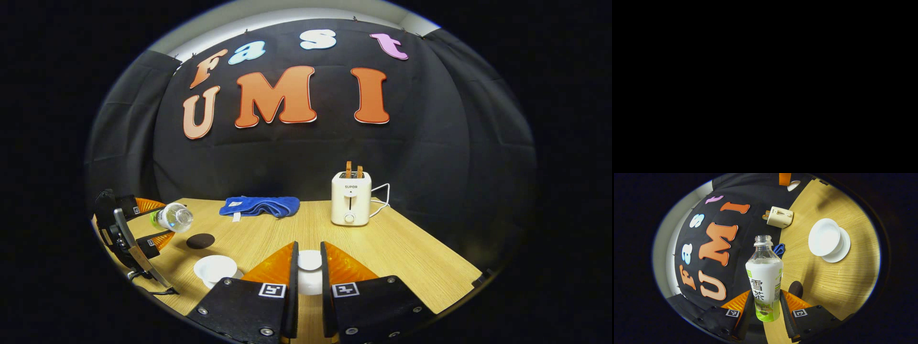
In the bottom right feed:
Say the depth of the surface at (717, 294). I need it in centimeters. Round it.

50cm

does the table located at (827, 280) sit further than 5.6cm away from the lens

Yes

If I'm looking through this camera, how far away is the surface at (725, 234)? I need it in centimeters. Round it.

51cm

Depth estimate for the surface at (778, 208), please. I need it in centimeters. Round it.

38cm

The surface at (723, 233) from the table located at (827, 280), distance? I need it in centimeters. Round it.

67cm

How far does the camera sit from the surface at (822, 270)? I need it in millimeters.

139mm

